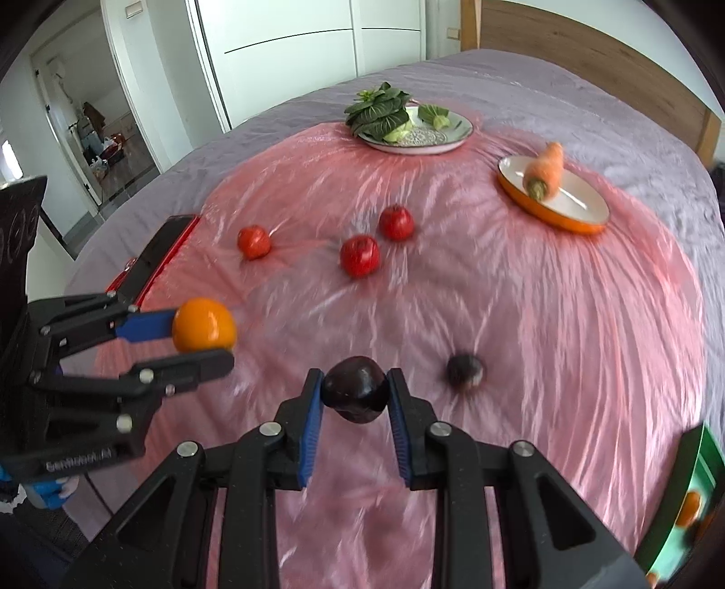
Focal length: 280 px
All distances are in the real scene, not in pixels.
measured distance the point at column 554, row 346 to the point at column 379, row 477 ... 6 inches.
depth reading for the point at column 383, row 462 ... 6 inches.
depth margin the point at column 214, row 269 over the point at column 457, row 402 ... 3 inches.
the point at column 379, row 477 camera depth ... 6 inches.
